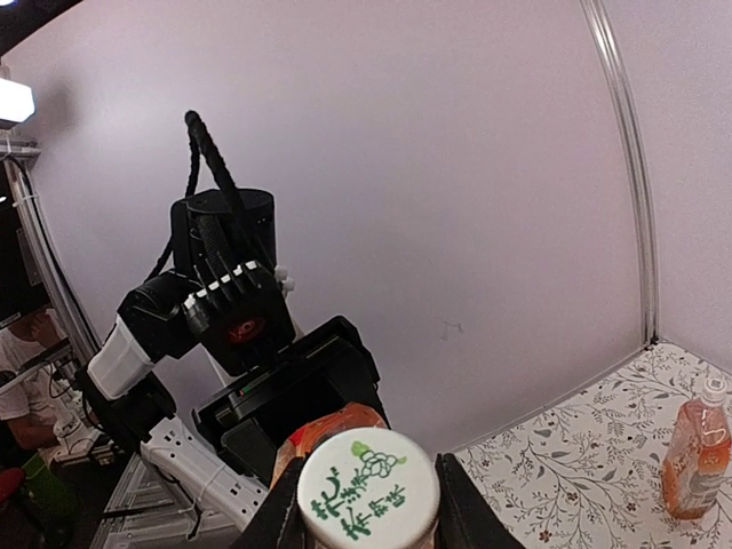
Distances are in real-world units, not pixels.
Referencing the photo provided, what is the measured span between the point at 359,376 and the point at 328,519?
12.6 cm

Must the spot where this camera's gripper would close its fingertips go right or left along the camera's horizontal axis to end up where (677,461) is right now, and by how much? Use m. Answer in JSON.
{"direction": "right", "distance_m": 0.394}

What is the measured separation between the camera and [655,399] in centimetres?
52.6

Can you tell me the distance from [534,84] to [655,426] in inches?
23.59

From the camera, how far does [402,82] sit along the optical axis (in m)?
0.524

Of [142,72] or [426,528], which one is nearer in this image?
[426,528]

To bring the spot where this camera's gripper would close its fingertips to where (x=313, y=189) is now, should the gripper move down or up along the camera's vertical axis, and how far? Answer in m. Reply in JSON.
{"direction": "up", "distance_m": 0.170}

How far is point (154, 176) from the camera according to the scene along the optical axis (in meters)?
0.493

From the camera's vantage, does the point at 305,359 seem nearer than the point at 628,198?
Yes

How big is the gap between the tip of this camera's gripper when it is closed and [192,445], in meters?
0.419

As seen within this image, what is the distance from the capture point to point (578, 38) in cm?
55.2

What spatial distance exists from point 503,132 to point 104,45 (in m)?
0.643

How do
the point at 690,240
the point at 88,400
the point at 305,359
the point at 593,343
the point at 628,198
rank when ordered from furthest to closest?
the point at 593,343 → the point at 628,198 → the point at 690,240 → the point at 88,400 → the point at 305,359

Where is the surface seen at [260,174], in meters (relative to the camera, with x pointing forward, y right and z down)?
(0.521, -0.150, -0.138)

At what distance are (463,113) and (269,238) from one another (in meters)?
0.435

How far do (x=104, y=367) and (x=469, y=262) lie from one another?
0.533 m

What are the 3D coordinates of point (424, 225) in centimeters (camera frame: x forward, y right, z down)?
(58.0, 8.6, -7.0)

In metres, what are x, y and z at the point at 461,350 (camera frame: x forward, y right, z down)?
(0.639, 0.159, 0.132)

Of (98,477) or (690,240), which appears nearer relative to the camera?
(690,240)

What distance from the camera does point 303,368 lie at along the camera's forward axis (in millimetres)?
191

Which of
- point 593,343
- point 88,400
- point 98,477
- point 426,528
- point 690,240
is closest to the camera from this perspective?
point 426,528

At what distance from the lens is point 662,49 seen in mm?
444

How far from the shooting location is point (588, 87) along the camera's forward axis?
0.576m

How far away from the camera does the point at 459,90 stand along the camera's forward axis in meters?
0.540

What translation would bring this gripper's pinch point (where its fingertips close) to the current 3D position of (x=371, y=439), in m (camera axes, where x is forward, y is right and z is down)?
(-0.017, -0.001, -0.018)

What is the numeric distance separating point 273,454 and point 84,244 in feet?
1.736

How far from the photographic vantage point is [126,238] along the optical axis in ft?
1.653
